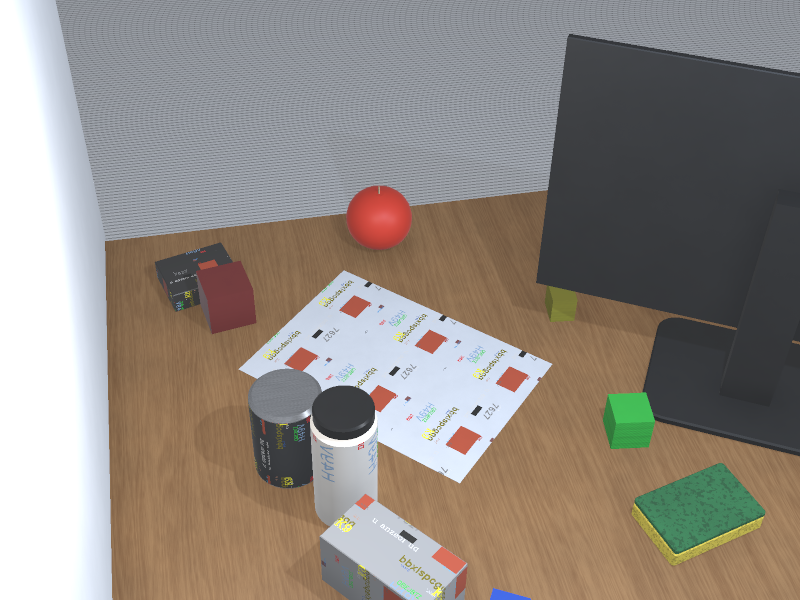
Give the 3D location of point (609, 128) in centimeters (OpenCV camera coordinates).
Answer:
(20.8, -17.0, 111.6)

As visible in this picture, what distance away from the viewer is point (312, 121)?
2.76 m

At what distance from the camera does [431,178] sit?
8.511ft

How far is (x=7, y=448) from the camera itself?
67.3 cm

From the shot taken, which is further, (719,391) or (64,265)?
(719,391)

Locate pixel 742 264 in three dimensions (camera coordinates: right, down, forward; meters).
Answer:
(0.357, -0.037, 1.170)

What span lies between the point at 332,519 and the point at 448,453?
0.16 metres

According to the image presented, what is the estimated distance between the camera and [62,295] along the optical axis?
99.6cm

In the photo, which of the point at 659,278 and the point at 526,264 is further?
the point at 526,264

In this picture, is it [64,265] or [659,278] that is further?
[659,278]

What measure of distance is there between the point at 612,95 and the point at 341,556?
20.05 inches

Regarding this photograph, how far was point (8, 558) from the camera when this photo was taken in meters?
0.64

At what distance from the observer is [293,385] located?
1.13 meters

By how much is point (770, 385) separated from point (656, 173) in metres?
0.28

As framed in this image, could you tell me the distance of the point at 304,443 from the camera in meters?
1.12

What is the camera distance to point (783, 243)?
110.6 centimetres

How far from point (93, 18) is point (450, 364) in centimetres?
220.7
